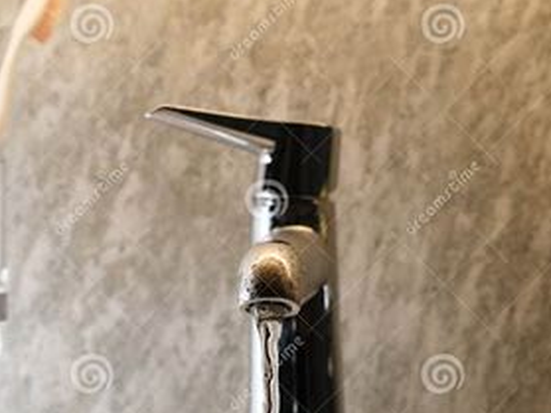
> Checking: how far is the faucet lever handle at <269, 143> from my camera right now, in centimetres? Answer in JSON.
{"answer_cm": 81.9}
> How far is the chrome faucet at <299, 309> from where the picture was taken, in centimetres? Answer in JSON.
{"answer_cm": 75.7}
> Depth of pixel <516, 117> from the viewer, in centimetres? Answer in JSON.
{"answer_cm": 90.8}
